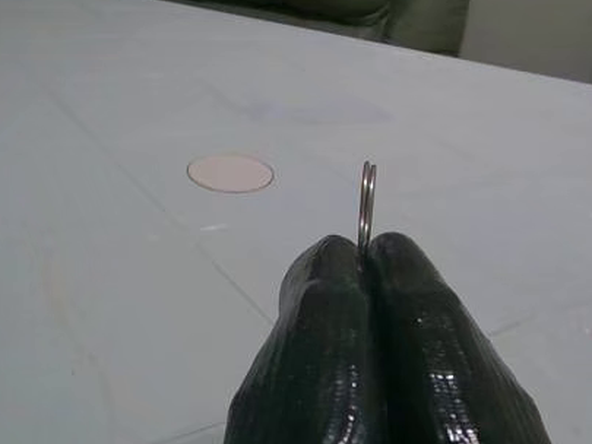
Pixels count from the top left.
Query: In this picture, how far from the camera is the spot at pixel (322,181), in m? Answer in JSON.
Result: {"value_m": 0.315}
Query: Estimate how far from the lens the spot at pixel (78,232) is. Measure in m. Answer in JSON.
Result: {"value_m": 0.246}
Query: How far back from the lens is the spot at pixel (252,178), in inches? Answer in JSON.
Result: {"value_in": 12.2}
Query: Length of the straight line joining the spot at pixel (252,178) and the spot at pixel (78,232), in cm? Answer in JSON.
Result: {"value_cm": 9.6}
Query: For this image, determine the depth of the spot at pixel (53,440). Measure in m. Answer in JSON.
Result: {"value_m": 0.159}
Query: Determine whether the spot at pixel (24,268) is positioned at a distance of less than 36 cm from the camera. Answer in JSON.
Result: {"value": true}
